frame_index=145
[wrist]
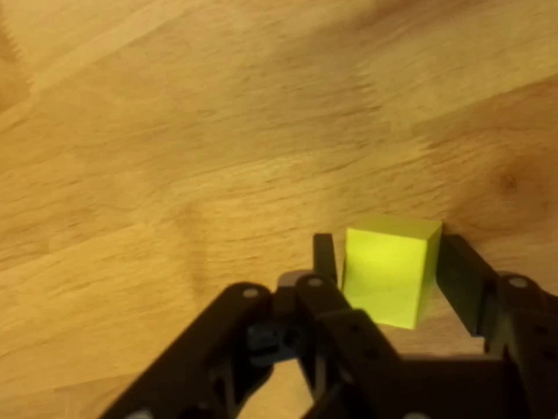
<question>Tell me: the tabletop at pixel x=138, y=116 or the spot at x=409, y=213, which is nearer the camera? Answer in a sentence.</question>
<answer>The nearer one is the spot at x=409, y=213.</answer>
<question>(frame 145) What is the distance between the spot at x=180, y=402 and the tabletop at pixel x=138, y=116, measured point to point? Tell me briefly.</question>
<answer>About 151 mm, straight-line.</answer>
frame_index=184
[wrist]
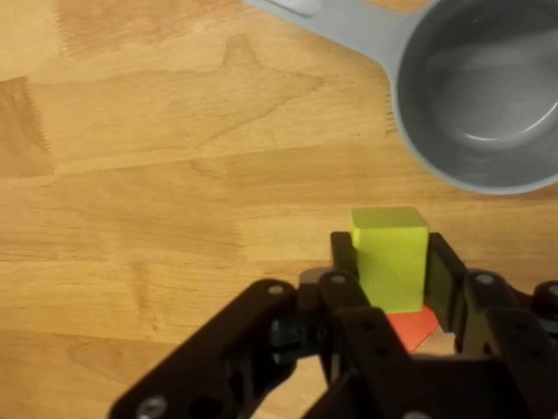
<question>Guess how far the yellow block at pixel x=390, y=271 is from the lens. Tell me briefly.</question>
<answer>Roughly 154 mm from the viewpoint.</answer>
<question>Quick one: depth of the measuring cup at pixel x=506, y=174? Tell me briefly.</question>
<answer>Depth: 182 mm.</answer>
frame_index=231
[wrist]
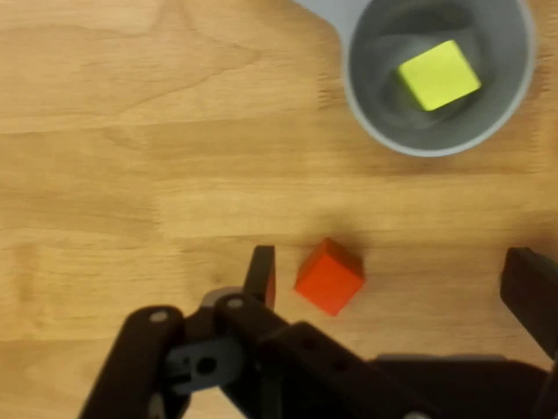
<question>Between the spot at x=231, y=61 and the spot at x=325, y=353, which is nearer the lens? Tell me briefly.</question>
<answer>Closer: the spot at x=325, y=353</answer>
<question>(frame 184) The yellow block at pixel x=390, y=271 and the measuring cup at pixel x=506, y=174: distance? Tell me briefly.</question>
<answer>Around 76 mm, point to point.</answer>
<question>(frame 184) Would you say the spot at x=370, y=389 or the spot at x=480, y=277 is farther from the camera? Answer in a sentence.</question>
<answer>The spot at x=480, y=277 is the more distant one.</answer>
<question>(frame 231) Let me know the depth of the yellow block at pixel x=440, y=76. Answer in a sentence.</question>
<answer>The yellow block at pixel x=440, y=76 sits about 212 mm away.</answer>
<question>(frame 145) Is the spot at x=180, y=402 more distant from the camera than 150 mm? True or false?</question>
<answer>false</answer>
